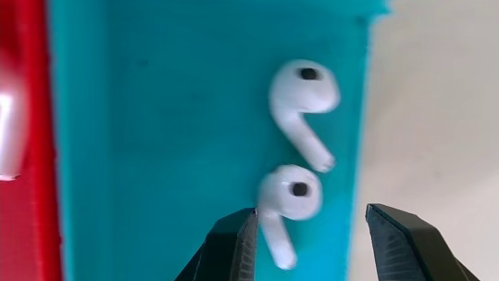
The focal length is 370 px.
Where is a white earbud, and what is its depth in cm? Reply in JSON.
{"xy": [303, 85], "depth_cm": 10.1}
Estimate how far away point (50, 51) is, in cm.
6.7
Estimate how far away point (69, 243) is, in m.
0.075
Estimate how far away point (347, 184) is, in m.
0.124
